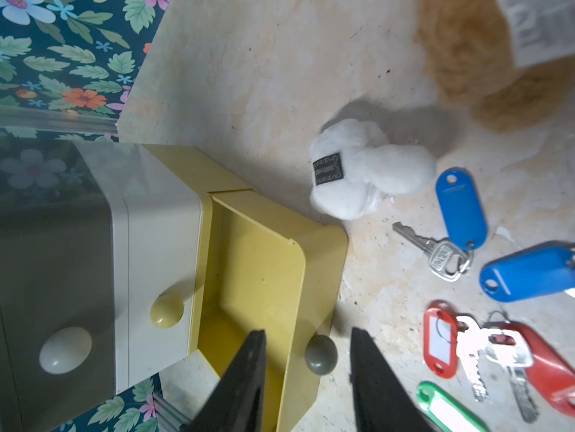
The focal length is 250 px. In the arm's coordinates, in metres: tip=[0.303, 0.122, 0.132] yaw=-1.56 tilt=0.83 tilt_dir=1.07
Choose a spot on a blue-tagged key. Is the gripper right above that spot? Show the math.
Blue-tagged key: pixel (541, 270)
Going straight down, the gripper lands at: (421, 262)
Error right in the picture ≈ 0.064 m
Error up in the picture ≈ 0.011 m (measured in the arm's xy plane; from this camera angle, the point appears below the landing spot)
Picture right, in the arm's axes = (cos(yaw), sin(yaw)) = (cos(-1.56), sin(-1.56)) = (0.011, -1.000)
Picture up, in the arm's axes = (-sin(yaw), cos(yaw)) = (1.000, 0.011)
Move = error right × picture right + error up × picture up = 0.064 × (0.011, -1.000) + 0.011 × (1.000, 0.011) = (0.012, -0.064) m
Goal = tip + move = (0.303, 0.122) + (0.012, -0.064) = (0.315, 0.058) m
Length of the move = √(0.012² + (-0.064)²) = 0.065 m
Lined up (within 0.02 m)? 0.065 ≥ 0.02, so no
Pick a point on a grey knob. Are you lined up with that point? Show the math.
Grey knob: pixel (320, 354)
Going straight down, the gripper lands at: (421, 262)
Error right in the picture ≈ -0.064 m
Error up in the picture ≈ -0.080 m
Picture right, in the arm's axes = (cos(yaw), sin(yaw)) = (cos(-1.56), sin(-1.56)) = (0.011, -1.000)
Picture up, in the arm's axes = (-sin(yaw), cos(yaw)) = (1.000, 0.011)
Move = error right × picture right + error up × picture up = -0.064 × (0.011, -1.000) + (-0.080) × (1.000, 0.011) = (-0.081, 0.063) m
Goal = tip + move = (0.303, 0.122) + (-0.081, 0.063) = (0.222, 0.185) m
Length of the move = √((-0.081)² + 0.063²) = 0.103 m
Lined up (within 0.02 m)? 0.103 ≥ 0.02, so no
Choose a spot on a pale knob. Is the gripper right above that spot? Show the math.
Pale knob: pixel (66, 348)
Going straight down, the gripper lands at: (421, 262)
Error right in the picture ≈ -0.184 m
Error up in the picture ≈ -0.060 m
Picture right, in the arm's axes = (cos(yaw), sin(yaw)) = (cos(-1.56), sin(-1.56)) = (0.011, -1.000)
Picture up, in the arm's axes = (-sin(yaw), cos(yaw)) = (1.000, 0.011)
Move = error right × picture right + error up × picture up = -0.184 × (0.011, -1.000) + (-0.060) × (1.000, 0.011) = (-0.062, 0.183) m
Goal = tip + move = (0.303, 0.122) + (-0.062, 0.183) = (0.241, 0.305) m
Length of the move = √((-0.062)² + 0.183²) = 0.193 m
Lined up (within 0.02 m)? 0.193 ≥ 0.02, so no
